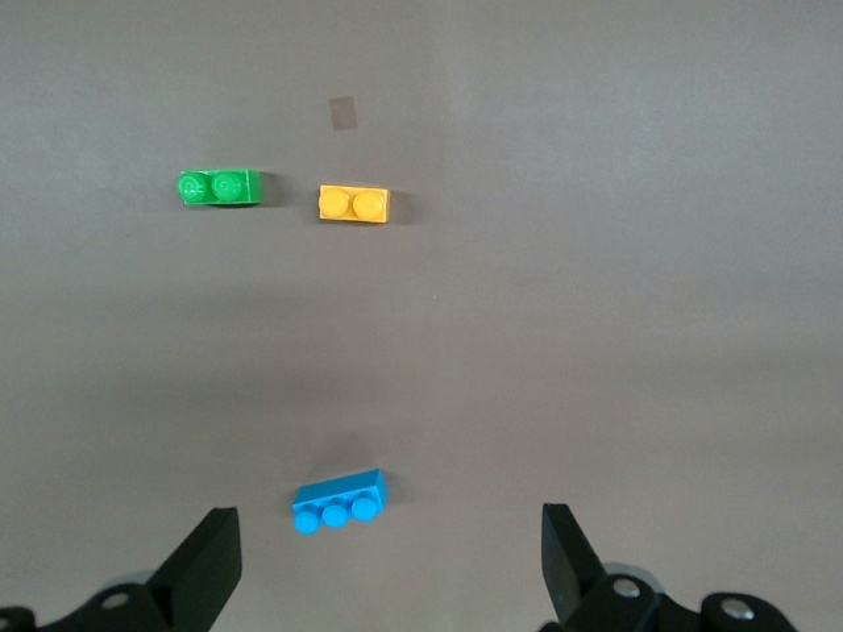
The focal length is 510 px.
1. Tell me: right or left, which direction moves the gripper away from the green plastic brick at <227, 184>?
Right
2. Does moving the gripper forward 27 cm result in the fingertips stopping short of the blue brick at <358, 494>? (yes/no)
Yes
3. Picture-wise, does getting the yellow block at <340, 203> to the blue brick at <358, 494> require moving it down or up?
Down
